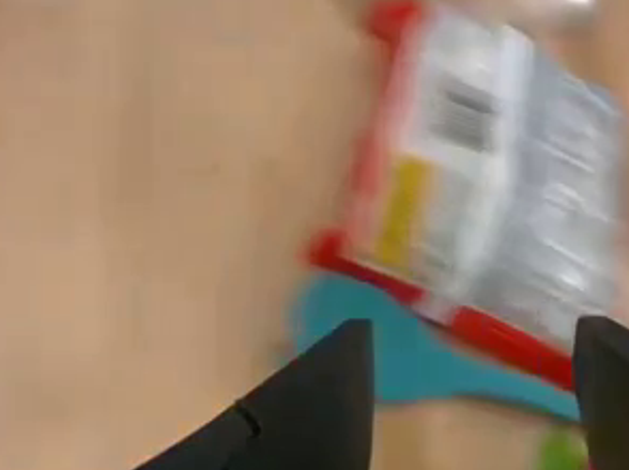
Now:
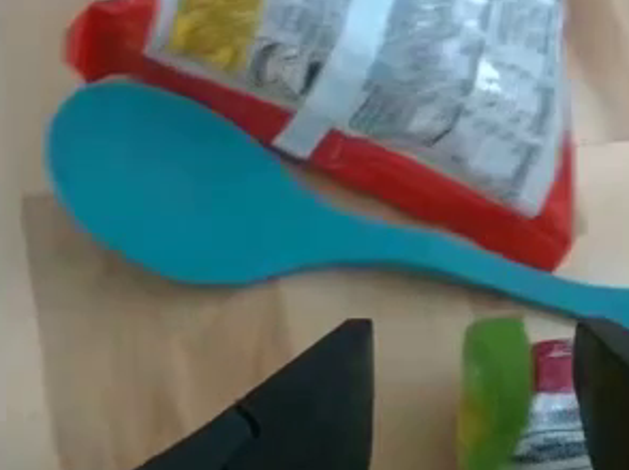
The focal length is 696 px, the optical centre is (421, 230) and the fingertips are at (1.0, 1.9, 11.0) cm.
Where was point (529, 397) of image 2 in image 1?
out of view
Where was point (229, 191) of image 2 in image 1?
[391, 343]
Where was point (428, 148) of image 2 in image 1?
[524, 319]
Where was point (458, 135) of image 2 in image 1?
[543, 311]
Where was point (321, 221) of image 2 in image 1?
[448, 365]
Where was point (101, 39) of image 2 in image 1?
[321, 248]
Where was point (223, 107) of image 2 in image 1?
[391, 290]
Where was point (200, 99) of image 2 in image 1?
[376, 284]
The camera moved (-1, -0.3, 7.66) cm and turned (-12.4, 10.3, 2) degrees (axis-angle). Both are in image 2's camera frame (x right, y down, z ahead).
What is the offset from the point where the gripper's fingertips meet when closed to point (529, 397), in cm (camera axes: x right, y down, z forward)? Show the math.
Same point in image 1: out of view, so can't triangulate
Estimated depth ≈ 12.4 cm
Right of the camera = (x − centre x) × depth / focal length = (529 − 421) × 12.4 / 696 = 1.9 cm
Down from the camera = (y − centre y) × depth / focal length = (397 − 230) × 12.4 / 696 = 3.0 cm
From the fingertips = (right, down, depth) − fingertips = (1.9, 3.0, 12.4) − (1.0, 1.9, 11.0) = (0.9, 1.1, 1.4) cm
Is that point where the fingertips would close? maybe
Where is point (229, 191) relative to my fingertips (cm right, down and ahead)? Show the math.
Same point in image 1: (391, 343)
Lens distortion: small
Corrected for the turn = (391, 343) rotated by (12.4, -10.3, -2) degrees = (265, 195)
Shift in x = 265 − 229 = 36 px
Pixels from centre = 265 − 421 = -156 px
Depth = (focal length × move right − pixels from centre × move ahead) / shift = (696 × (-1) − (-156) × 7.66) / 36 = (-696 − (-1194.96)) / 36 = 498.96 / 36 = 13.9 cm
Right of the camera = (x − centre x) × depth / focal length = (229 − 421) × 13.9 / 696 = -3.8 cm
Down from the camera = (y − centre y) × depth / focal length = (191 − 230) × 13.9 / 696 = -0.8 cm
From the fingertips = (right, down, depth) − fingertips = (-3.8, -0.8, 13.9) − (1.0, 1.9, 11.0) = (-4.8, -2.7, 2.9) cm
Is that point where the fingertips would close? no
